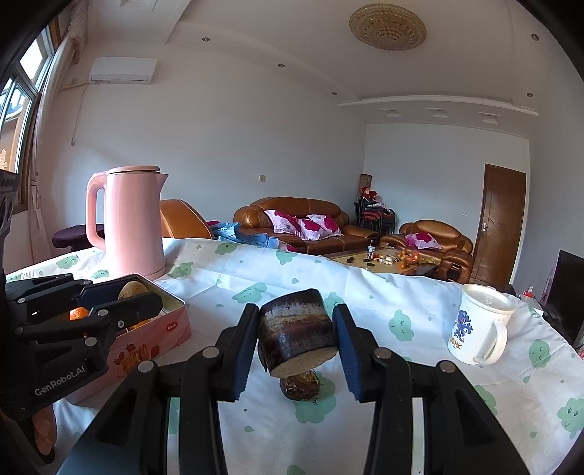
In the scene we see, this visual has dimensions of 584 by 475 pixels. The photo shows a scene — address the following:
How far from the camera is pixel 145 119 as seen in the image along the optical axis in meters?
1.710

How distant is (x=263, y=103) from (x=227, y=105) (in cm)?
56.5

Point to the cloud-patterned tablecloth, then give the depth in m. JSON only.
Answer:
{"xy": [350, 433], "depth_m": 0.144}

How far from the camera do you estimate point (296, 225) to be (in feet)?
8.737

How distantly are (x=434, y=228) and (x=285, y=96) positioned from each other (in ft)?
10.423

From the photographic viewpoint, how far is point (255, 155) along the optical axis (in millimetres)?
2793

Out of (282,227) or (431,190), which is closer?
(282,227)

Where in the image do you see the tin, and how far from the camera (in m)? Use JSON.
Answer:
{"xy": [153, 347], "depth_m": 0.194}

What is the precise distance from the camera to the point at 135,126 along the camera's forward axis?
1.661 metres

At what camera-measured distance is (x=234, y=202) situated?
2764 mm

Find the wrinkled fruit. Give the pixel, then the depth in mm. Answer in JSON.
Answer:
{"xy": [300, 387], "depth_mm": 182}

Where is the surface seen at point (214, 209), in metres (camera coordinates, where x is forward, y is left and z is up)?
(2.608, 0.984, 0.523)

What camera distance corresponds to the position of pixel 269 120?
276.6 cm

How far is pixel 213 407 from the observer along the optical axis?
2.18 inches

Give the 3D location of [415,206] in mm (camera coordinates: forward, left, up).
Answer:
(3755, -2292, 861)

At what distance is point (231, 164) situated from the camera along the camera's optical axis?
2.605 meters

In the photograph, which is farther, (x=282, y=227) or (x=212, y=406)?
(x=282, y=227)

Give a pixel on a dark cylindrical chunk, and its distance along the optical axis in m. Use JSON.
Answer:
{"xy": [296, 327], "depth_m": 0.099}

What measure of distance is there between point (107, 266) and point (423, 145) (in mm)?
4726

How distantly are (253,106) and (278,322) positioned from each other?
3.201 metres

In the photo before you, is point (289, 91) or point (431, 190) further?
point (431, 190)

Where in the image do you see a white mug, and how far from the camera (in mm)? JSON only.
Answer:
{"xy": [478, 329], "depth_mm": 209}
